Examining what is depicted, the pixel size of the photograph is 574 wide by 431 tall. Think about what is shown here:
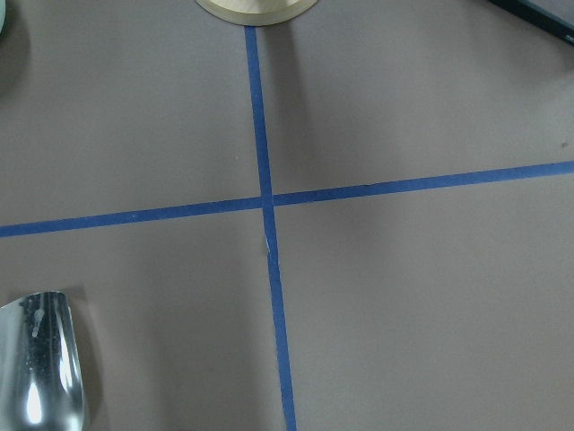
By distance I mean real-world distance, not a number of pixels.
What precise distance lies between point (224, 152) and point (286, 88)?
78 millimetres

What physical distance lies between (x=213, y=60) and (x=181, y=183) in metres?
0.11

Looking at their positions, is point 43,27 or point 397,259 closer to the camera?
point 397,259

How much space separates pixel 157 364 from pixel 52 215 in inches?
6.37

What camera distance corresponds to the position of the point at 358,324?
1.160 ft

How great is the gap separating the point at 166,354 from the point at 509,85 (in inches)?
14.85

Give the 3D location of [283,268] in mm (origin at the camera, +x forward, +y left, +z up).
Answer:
(358, 4, -47)

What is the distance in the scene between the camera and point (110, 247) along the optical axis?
0.37m

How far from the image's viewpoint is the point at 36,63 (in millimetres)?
377

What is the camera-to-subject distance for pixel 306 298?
0.36 m

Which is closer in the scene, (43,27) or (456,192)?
(456,192)

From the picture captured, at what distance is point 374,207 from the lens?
1.174 ft

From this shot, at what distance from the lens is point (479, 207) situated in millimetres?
354

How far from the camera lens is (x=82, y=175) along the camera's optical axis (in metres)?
0.37

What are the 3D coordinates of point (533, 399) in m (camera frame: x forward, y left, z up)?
(0.345, -0.205, -0.154)

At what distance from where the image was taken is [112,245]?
366 mm

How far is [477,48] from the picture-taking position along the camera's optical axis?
0.36 m

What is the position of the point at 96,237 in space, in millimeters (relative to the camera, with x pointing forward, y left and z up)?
(367, 170, -21)

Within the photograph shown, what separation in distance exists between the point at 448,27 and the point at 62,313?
1.370 ft

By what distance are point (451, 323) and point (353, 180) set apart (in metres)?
0.15
